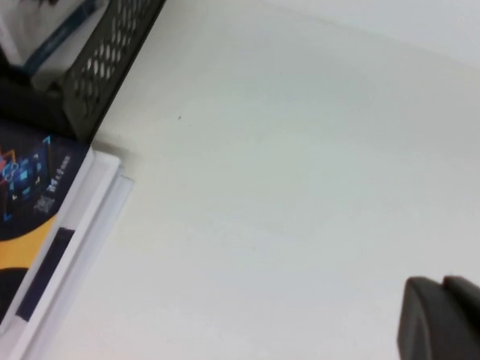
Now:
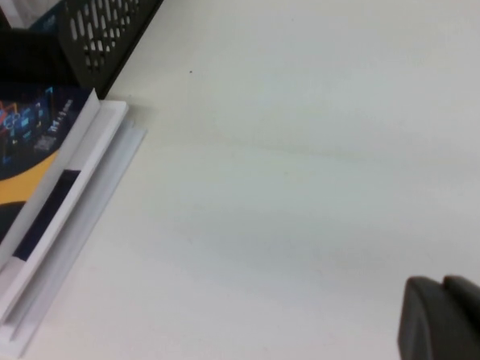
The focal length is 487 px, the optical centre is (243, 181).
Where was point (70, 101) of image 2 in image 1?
[67, 157]
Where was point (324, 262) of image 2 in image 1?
[276, 340]
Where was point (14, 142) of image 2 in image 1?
[13, 197]
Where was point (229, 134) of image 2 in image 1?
[211, 198]
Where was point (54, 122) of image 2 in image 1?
[52, 180]
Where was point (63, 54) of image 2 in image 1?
[65, 117]
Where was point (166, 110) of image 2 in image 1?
[154, 160]
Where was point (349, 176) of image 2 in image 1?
[308, 259]
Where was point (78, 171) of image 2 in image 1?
[73, 231]
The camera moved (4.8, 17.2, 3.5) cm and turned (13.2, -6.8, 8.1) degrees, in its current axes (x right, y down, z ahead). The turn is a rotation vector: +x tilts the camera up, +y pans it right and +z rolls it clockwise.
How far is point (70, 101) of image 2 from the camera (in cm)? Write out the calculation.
Match in image 1: (67, 157)
Lens distortion: small
With the camera's turn undone = (67, 157) rotated by (-13.2, 6.8, -8.1) degrees = (133, 290)
Parallax in y = 290 - 101 = 189 px
Pixels from centre = 290 - 181 = 109 px
Depth = (focal length · move down - pixels from centre · move ahead) / parallax = (487 · 17.2 - 109 · 3.5) / 189 = (8376.4 - 381.5) / 189 = 7994.9 / 189 = 42.3 cm
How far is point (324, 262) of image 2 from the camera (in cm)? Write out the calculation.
Match in image 1: (276, 340)
Lens distortion: small
With the camera's turn undone = (276, 340) rotated by (-13.2, 6.8, -8.1) degrees = (376, 469)
Parallax in y = 469 - 262 = 207 px
Pixels from centre = 469 - 181 = 288 px
Depth = (focal length · move down - pixels from centre · move ahead) / parallax = (487 · 17.2 - 288 · 3.5) / 207 = (8376.4 - 1008) / 207 = 7368.4 / 207 = 35.6 cm
